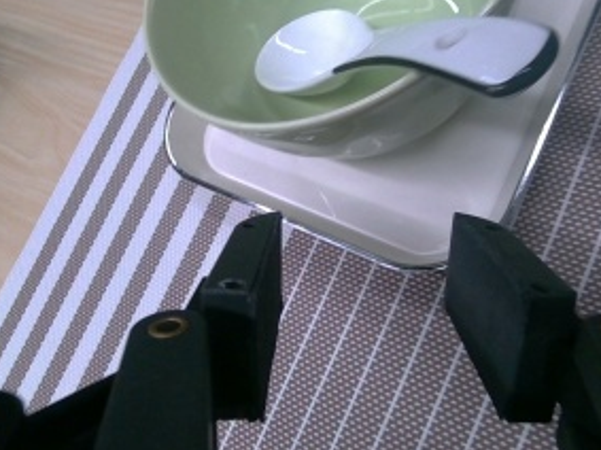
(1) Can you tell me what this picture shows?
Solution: A black gripper is positioned over a striped mat, facing a pale tray that holds a bowl with a green inside and a spoon resting in it.
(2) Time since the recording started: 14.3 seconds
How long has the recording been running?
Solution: 14.3 seconds
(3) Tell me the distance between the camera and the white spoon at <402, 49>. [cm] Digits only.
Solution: 11.2
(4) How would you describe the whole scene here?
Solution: It looks like a simple table setting seen from a gripper's point of view. A bowl and spoon sit on a light tray, which rests on a brown and white striped mat. Some light wood-look surface shows at the upper left, and the black gripper's fingers reach in from the bottom.
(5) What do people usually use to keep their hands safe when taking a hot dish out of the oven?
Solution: Oven mitts
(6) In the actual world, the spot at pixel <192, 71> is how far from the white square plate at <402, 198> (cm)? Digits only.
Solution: 8.5
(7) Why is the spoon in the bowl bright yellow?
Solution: The spoon isn't yellow; it's white with a dark edge on its handle.
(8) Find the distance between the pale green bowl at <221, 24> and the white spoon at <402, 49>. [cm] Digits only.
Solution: 8.6
